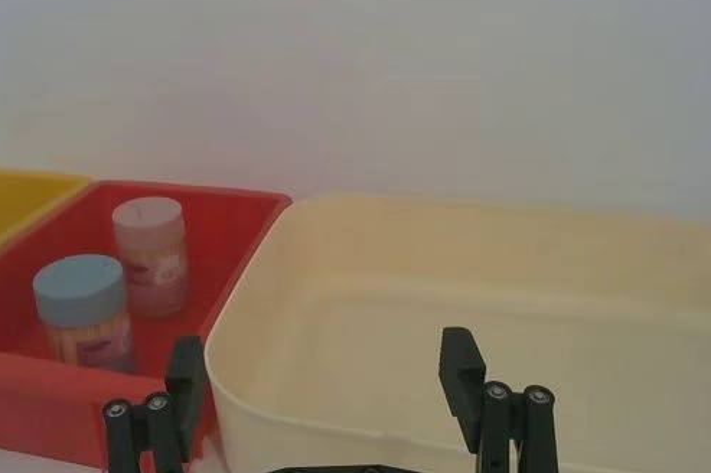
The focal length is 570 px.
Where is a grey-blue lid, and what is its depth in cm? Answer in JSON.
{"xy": [80, 292], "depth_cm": 31.6}
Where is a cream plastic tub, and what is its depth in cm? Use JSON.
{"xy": [623, 313], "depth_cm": 42.5}
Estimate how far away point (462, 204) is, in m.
0.441
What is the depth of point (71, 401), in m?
0.270
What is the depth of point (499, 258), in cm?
44.5
